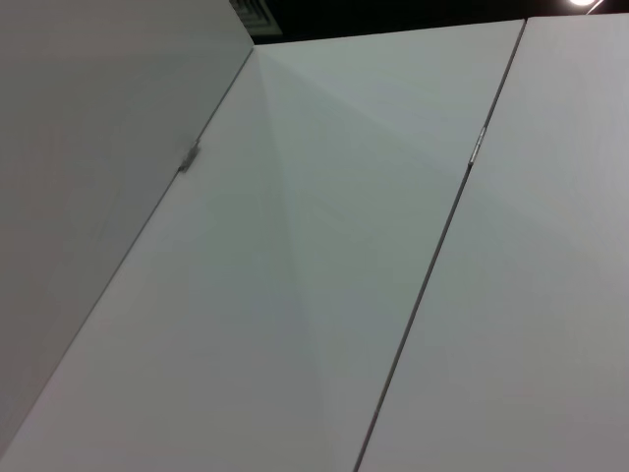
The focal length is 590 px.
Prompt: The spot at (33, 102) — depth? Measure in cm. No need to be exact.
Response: 64 centimeters.

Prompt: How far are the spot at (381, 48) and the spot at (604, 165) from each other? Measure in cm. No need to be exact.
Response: 33 centimeters.

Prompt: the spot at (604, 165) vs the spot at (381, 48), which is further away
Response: The spot at (381, 48).

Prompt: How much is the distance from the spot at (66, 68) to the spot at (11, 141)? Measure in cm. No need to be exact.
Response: 10 centimeters.

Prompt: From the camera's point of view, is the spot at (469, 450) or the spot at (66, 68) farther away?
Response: The spot at (66, 68).

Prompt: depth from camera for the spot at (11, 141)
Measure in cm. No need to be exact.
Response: 62 centimeters.

